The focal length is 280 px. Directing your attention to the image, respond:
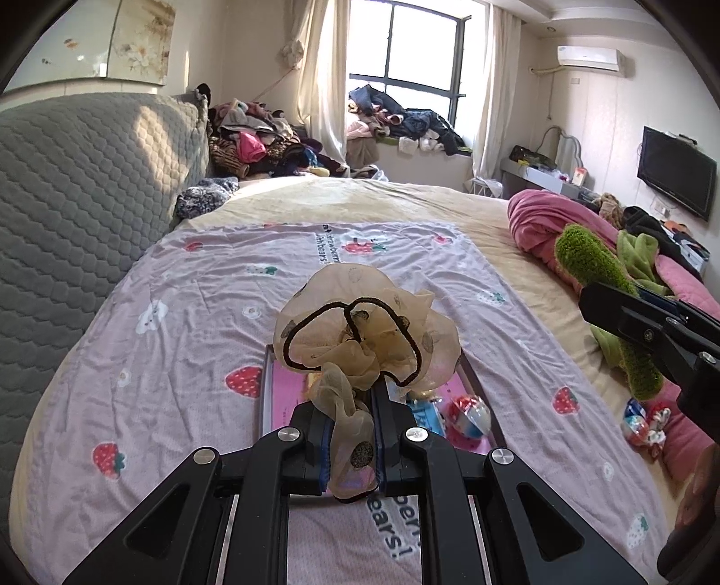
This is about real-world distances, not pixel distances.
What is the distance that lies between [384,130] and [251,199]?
188.8 centimetres

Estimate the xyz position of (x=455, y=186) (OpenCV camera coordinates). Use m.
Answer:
(1.084, -1.322, 2.675)

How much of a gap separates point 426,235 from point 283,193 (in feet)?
2.30

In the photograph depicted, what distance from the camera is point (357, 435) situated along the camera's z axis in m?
0.09

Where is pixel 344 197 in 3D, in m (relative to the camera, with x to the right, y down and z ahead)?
(-0.049, -0.486, 1.150)

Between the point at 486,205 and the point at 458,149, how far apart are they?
159.1 centimetres

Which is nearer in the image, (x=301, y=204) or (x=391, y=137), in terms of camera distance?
(x=301, y=204)

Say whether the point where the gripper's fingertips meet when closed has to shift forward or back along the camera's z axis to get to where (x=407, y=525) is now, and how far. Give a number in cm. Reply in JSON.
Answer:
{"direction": "forward", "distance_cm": 10.8}

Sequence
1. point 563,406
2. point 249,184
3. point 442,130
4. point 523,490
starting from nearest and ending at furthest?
1. point 523,490
2. point 563,406
3. point 249,184
4. point 442,130

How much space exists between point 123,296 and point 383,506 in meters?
0.64

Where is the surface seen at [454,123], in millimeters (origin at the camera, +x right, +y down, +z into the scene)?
(1252, -2332, 2789)

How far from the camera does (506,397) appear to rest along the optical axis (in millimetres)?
384

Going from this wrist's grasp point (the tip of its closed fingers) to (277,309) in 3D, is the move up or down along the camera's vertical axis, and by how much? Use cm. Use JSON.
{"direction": "up", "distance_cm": 3.3}

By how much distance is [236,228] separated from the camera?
2.563 ft

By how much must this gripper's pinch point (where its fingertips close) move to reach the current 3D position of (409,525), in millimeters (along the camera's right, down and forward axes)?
(61, 210, 108)

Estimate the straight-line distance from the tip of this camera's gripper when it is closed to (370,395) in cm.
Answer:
3.3

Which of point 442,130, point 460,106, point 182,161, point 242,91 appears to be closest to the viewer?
point 182,161

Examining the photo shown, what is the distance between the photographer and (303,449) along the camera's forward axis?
7.7cm

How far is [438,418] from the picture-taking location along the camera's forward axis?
357 millimetres

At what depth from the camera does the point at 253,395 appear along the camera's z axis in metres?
0.36

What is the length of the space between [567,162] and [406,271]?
3.28 meters

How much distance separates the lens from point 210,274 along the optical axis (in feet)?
1.86

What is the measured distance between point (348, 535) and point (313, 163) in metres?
2.02

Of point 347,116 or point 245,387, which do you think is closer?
point 245,387

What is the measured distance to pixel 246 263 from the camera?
612 millimetres

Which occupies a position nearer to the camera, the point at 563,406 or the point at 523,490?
the point at 523,490

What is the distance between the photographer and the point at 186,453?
0.27 meters
